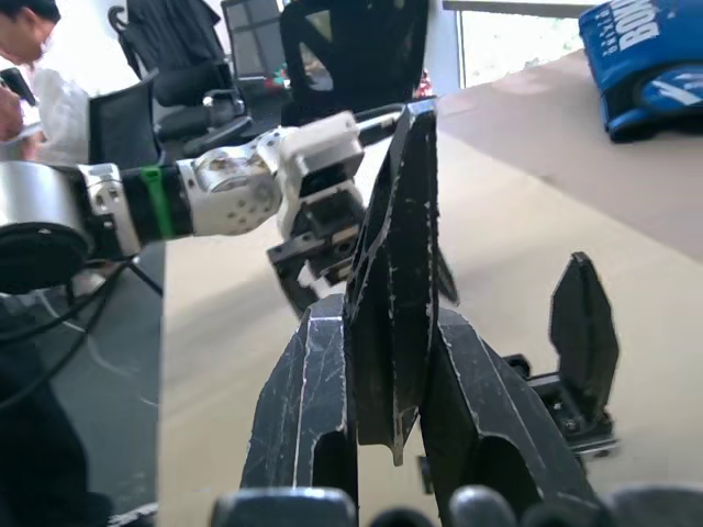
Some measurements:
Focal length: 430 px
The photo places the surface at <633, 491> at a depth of 2.0 in.
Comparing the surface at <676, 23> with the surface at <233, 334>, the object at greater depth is the surface at <676, 23>.
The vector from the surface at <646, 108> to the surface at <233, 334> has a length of 18.9 in.
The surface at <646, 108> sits 17.9 in from the camera.
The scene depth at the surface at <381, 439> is 3.2 in.
